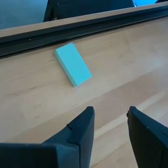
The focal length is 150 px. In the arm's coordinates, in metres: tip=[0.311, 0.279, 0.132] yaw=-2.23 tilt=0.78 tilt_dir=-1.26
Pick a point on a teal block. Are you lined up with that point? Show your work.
Teal block: at (73, 71)
Spot straight below the gripper: (60, 119)
Offset right in the picture: about 0.011 m
Offset up in the picture: about 0.069 m
Picture right, in the arm's axes = (cos(yaw), sin(yaw)) = (cos(-2.23), sin(-2.23)) = (-0.612, -0.790)
Picture up, in the arm's axes = (-sin(yaw), cos(yaw)) = (0.790, -0.612)
Move = offset right * picture right + offset up * picture up = 0.011 * (-0.612, -0.790) + 0.069 * (0.790, -0.612) = (0.048, -0.051) m
New position = tip + move = (0.311, 0.279) + (0.048, -0.051) = (0.359, 0.228) m
Distance to move = sqrt(0.048^2 + (-0.051)^2) = 0.070 m
Lined up (within 0.02 m)? 0.070 >= 0.02, so no
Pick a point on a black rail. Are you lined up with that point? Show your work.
Black rail: at (85, 28)
Spot straight below the gripper: (60, 119)
Offset right in the picture: about 0.024 m
Offset up in the picture: about 0.142 m
Picture right, in the arm's axes = (cos(yaw), sin(yaw)) = (cos(-2.23), sin(-2.23)) = (-0.612, -0.790)
Picture up, in the arm's axes = (-sin(yaw), cos(yaw)) = (0.790, -0.612)
Move = offset right * picture right + offset up * picture up = 0.024 * (-0.612, -0.790) + 0.142 * (0.790, -0.612) = (0.097, -0.106) m
New position = tip + move = (0.311, 0.279) + (0.097, -0.106) = (0.408, 0.173) m
Distance to move = sqrt(0.097^2 + (-0.106)^2) = 0.144 m
Lined up (within 0.02 m)? 0.144 >= 0.02, so no
